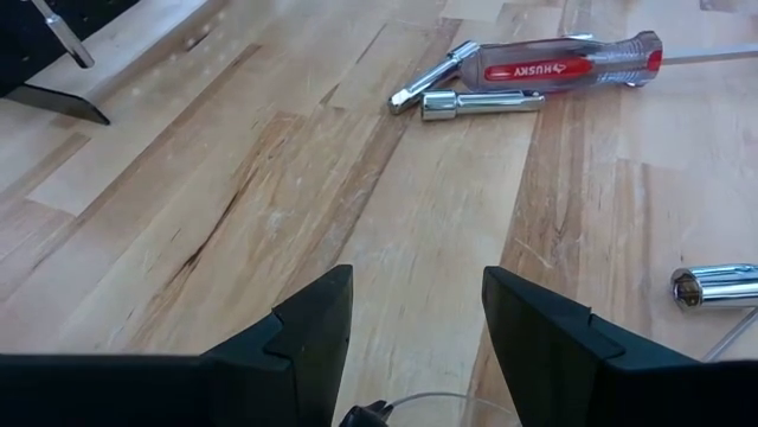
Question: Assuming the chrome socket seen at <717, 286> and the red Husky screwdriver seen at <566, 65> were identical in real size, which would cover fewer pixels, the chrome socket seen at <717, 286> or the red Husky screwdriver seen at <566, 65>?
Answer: the red Husky screwdriver

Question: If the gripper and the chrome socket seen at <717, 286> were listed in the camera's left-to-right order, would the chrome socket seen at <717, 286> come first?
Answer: no

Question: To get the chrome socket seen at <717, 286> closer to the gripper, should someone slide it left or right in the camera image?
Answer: left

